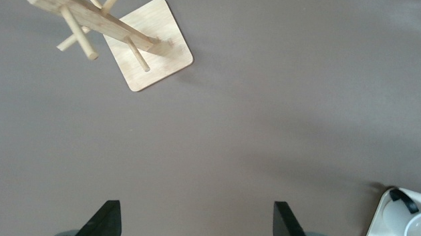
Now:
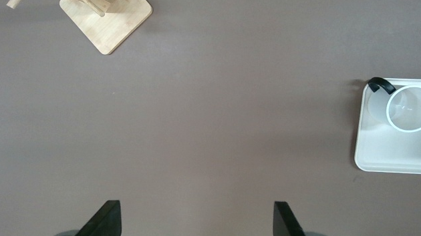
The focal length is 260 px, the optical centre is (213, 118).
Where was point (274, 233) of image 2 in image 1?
on the gripper
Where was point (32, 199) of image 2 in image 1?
[17, 211]
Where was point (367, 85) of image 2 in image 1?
[387, 192]
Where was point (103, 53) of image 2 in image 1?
[132, 90]
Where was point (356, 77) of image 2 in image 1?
[378, 180]
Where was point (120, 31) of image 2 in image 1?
[155, 73]
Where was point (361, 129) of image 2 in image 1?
[370, 232]
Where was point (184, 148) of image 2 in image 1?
[187, 203]
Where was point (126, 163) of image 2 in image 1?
[124, 202]
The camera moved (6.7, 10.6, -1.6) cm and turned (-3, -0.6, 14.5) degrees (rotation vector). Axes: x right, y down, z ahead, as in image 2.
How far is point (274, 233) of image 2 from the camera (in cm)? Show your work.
In image 1: it moves with the camera, so can't triangulate
Estimated depth: about 14.5 cm
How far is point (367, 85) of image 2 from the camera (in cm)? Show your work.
In image 1: (387, 192)
Lens distortion: small
Without the rotation = (387, 192) rotated by (3, 0.6, -14.5) degrees = (401, 132)
Disparity in y = 132 - 85 = 47 px
Pixels from centre = 132 - 118 = 14 px
Depth = (focal length * move down - pixels from centre * move ahead) / disparity = (260 * 10.6 - 14 * (-1.6)) / 47 = (2756 - (-22.4)) / 47 = 2778.4 / 47 = 59.1 cm
